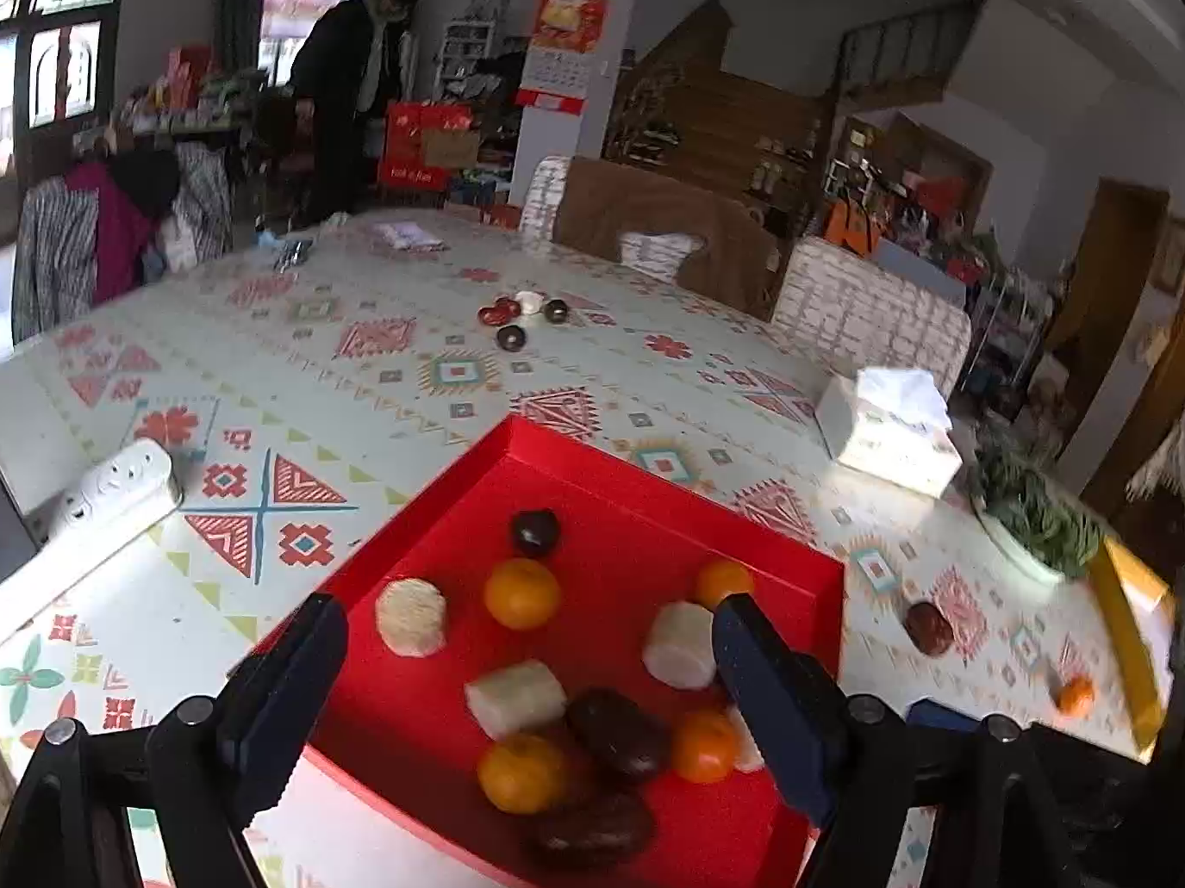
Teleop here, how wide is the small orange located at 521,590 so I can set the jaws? Somewhere near 3.5 cm.
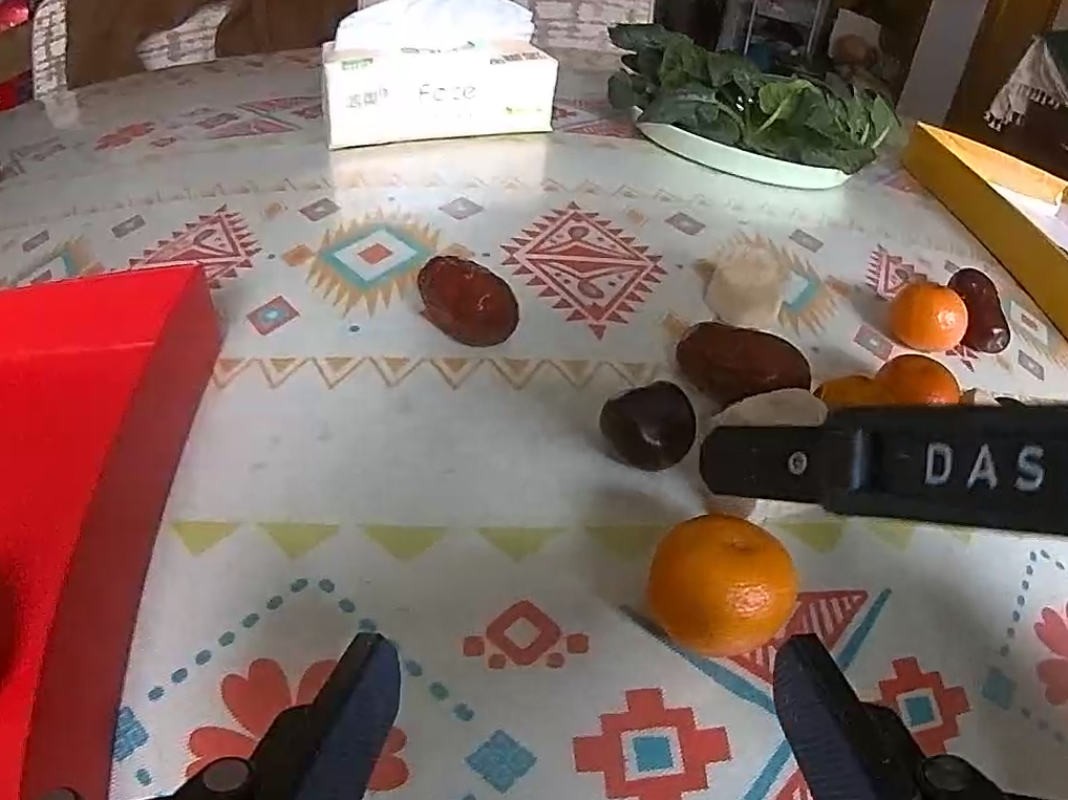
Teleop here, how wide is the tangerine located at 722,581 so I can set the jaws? Somewhere near 3.6 cm.
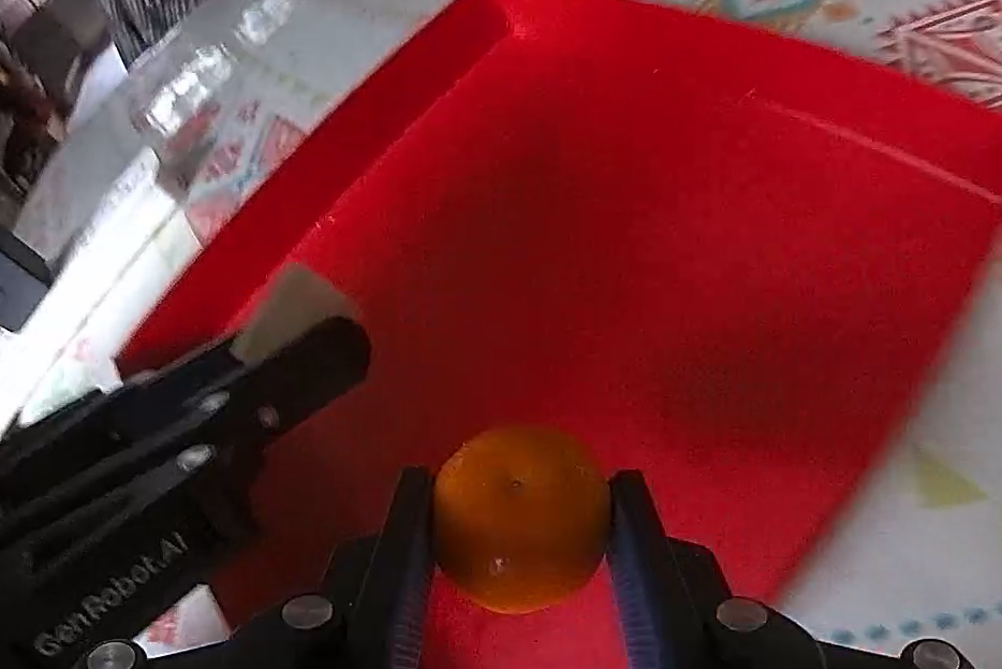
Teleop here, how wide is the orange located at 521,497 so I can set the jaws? Somewhere near 2.9 cm.
